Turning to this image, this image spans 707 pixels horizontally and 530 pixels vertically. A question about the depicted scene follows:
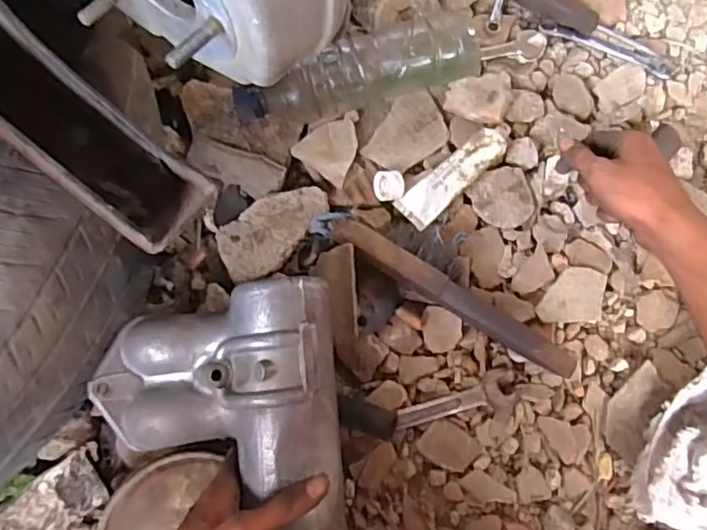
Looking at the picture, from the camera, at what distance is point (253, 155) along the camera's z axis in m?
0.555

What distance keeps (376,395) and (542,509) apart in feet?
0.570

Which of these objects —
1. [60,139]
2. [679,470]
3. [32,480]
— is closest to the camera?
[60,139]

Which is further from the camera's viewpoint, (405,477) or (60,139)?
(405,477)

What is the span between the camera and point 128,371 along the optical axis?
1.608ft

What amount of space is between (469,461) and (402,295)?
6.04 inches

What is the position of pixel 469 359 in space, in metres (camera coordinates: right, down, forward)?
(0.106, 0.084, 0.532)

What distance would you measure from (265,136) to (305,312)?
19.4 cm

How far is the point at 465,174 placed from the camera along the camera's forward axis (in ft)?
1.721

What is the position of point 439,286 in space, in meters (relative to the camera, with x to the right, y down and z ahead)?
(0.076, 0.018, 0.506)

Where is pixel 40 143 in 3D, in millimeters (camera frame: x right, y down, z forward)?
(-190, -77, 392)

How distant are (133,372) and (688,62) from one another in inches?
22.97

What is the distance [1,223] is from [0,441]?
152 millimetres

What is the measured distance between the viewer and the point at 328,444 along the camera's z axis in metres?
0.453

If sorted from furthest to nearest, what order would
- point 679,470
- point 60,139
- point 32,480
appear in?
point 32,480
point 679,470
point 60,139

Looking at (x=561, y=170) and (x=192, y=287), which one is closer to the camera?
(x=561, y=170)

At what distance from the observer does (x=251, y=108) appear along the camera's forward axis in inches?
21.04

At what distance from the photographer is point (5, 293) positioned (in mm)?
413

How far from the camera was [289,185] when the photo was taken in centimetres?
57.3

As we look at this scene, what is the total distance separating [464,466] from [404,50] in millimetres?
365

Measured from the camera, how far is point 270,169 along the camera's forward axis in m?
0.554

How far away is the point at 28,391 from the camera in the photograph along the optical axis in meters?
0.449
